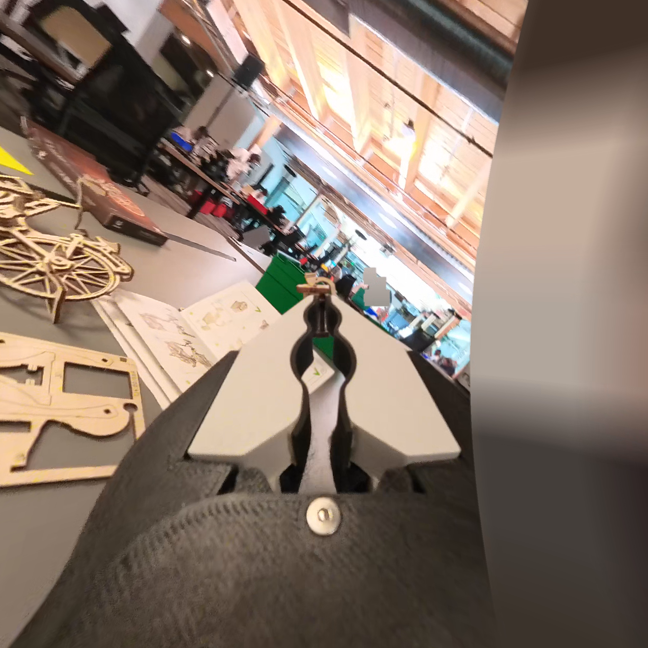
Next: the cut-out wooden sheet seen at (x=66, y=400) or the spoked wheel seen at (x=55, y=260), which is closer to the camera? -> cut-out wooden sheet
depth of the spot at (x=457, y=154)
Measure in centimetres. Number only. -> 429.7
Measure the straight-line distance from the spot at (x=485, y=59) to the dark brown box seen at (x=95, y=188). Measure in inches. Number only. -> 108.8
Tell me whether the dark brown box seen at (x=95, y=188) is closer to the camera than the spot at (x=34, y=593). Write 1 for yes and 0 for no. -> 0
